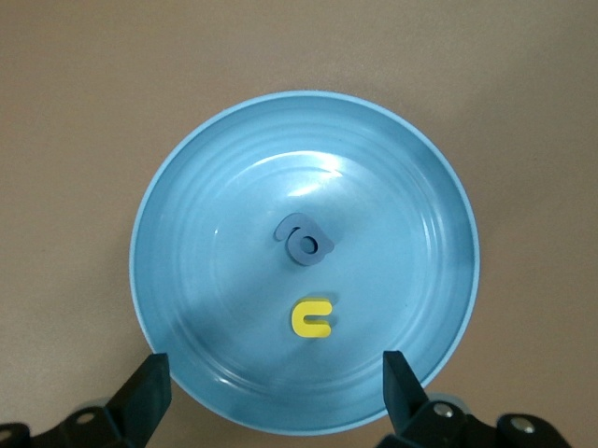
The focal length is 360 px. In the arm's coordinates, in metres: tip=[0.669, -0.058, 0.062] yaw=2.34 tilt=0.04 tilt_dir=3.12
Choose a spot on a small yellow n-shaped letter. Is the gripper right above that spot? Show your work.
Small yellow n-shaped letter: at (310, 305)
Going straight down, the gripper lands at: (280, 312)
Error right in the picture ≈ 0.018 m
Error up in the picture ≈ 0.006 m
Picture right, in the arm's axes = (cos(yaw), sin(yaw)) = (cos(2.34), sin(2.34)) = (-0.696, 0.718)
Picture up, in the arm's axes = (-sin(yaw), cos(yaw)) = (-0.718, -0.696)
Move = error right * picture right + error up * picture up = 0.018 * (-0.696, 0.718) + 0.006 * (-0.718, -0.696) = (-0.017, 0.009) m
Goal = tip + move = (0.669, -0.058) + (-0.017, 0.009) = (0.652, -0.049) m
Distance to move = sqrt((-0.017)^2 + 0.009^2) = 0.019 m
Lined up (within 0.02 m)? 0.019 < 0.02, so yes
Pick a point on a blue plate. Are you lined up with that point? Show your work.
Blue plate: at (219, 285)
Going straight down, the gripper lands at: (280, 312)
Error right in the picture ≈ -0.038 m
Error up in the picture ≈ 0.018 m
Picture right, in the arm's axes = (cos(yaw), sin(yaw)) = (cos(2.34), sin(2.34)) = (-0.696, 0.718)
Picture up, in the arm's axes = (-sin(yaw), cos(yaw)) = (-0.718, -0.696)
Move = error right * picture right + error up * picture up = -0.038 * (-0.696, 0.718) + 0.018 * (-0.718, -0.696) = (0.014, -0.040) m
Goal = tip + move = (0.669, -0.058) + (0.014, -0.040) = (0.683, -0.098) m
Distance to move = sqrt(0.014^2 + (-0.040)^2) = 0.042 m
Lined up (within 0.02 m)? 0.042 >= 0.02, so no
